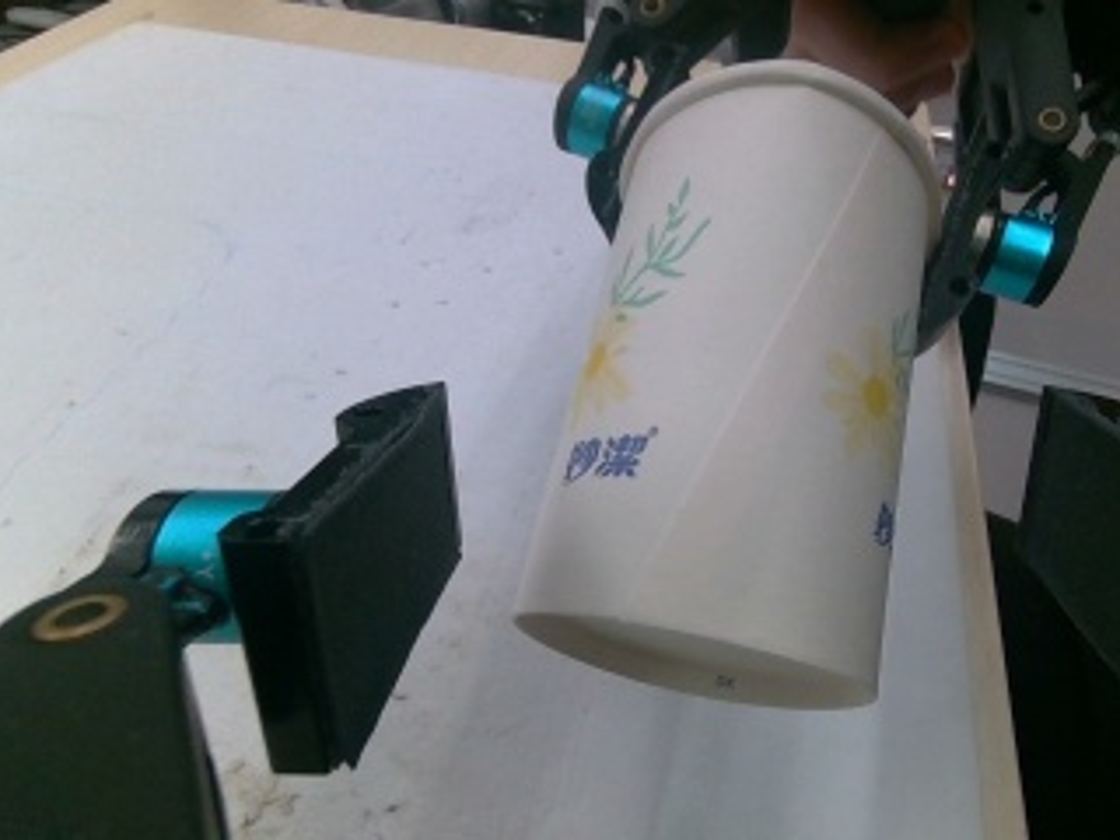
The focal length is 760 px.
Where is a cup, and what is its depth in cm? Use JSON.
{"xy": [705, 586], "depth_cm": 8.0}
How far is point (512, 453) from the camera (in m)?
0.261
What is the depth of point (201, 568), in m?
0.074
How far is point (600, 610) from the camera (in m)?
0.081
